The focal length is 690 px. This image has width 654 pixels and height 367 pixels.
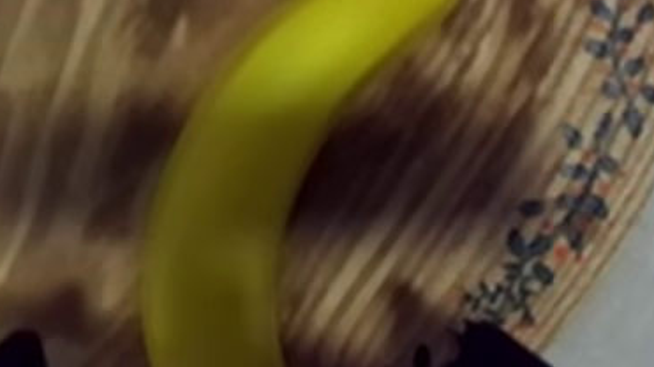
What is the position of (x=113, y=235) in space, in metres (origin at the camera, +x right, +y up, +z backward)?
(-0.067, -0.016, -0.207)

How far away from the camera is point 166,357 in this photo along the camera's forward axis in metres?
0.174

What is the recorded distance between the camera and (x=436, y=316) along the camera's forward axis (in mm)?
206

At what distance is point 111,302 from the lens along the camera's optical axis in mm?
207

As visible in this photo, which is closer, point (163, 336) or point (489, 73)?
point (163, 336)

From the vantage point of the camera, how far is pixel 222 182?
0.172 metres

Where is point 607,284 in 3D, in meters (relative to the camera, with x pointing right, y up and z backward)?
(0.096, -0.033, -0.216)

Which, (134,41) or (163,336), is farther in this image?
(134,41)

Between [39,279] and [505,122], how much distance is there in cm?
15.5

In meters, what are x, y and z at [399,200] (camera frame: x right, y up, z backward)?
(0.022, -0.005, -0.206)

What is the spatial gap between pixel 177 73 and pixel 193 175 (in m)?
0.047

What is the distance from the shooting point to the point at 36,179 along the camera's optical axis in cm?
20.3

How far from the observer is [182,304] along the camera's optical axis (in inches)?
6.75

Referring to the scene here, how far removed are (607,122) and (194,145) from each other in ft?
0.412

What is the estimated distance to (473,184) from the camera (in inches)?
8.08

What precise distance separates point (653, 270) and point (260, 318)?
0.137 m

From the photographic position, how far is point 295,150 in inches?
6.98

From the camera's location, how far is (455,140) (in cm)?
20.5

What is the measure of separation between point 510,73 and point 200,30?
96 millimetres

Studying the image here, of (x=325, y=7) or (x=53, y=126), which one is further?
(x=53, y=126)

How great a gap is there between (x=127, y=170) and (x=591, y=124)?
0.145 m
